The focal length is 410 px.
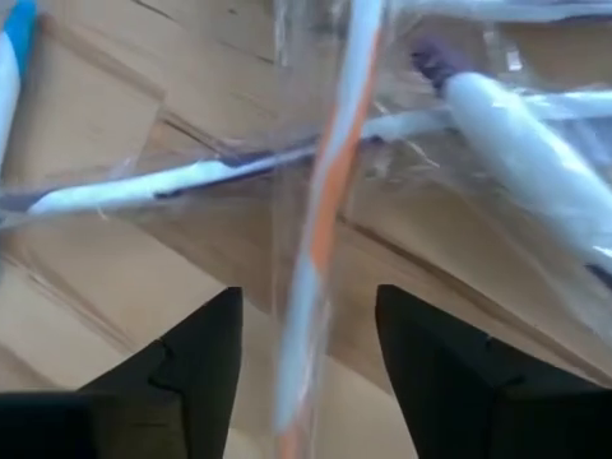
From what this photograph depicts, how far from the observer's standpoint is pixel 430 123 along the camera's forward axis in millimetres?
102

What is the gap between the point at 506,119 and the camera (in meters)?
0.091

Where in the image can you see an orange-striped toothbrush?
[323, 190]

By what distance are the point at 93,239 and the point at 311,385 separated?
8.9 centimetres

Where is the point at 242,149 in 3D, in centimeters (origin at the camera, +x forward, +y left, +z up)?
(11.6, 1.8, 2.3)

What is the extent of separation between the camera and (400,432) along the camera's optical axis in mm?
130

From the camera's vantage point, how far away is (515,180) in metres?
0.098

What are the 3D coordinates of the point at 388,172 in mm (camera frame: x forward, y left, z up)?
(108, -21, 15)

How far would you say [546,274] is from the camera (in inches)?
4.16

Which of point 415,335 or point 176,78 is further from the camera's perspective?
point 176,78

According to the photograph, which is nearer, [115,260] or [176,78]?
[176,78]

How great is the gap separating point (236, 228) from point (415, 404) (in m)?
0.068

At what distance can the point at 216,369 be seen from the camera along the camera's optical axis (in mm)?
74

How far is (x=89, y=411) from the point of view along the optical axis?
0.110ft

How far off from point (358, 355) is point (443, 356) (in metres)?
0.056

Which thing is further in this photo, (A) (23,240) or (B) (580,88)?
(A) (23,240)

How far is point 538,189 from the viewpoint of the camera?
0.097 m

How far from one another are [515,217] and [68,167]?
0.135 metres
